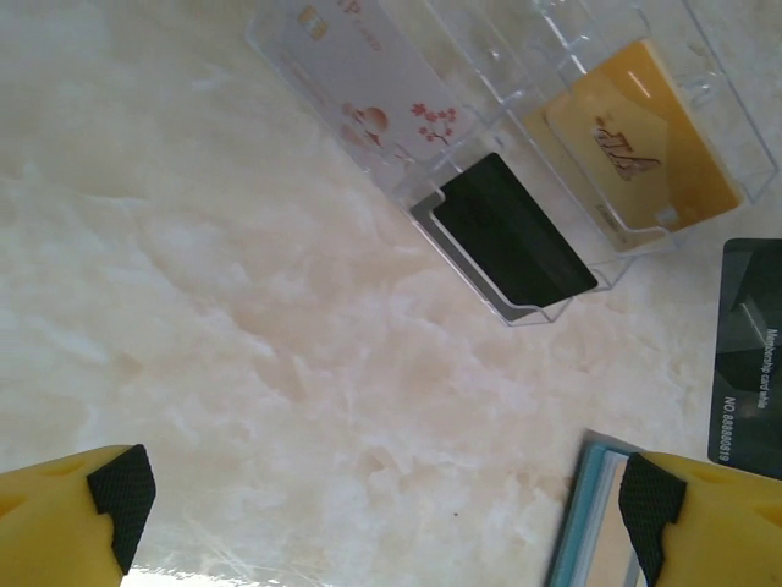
Rotate the picture so its right edge becomes the top. Is the glossy black card seen at (490, 214) now above or below the orange-gold card seen at (623, 122)? Below
Coming at the glossy black card seen at (490, 214) from the same side as the orange-gold card seen at (623, 122): is that the right or left in the camera image? Right
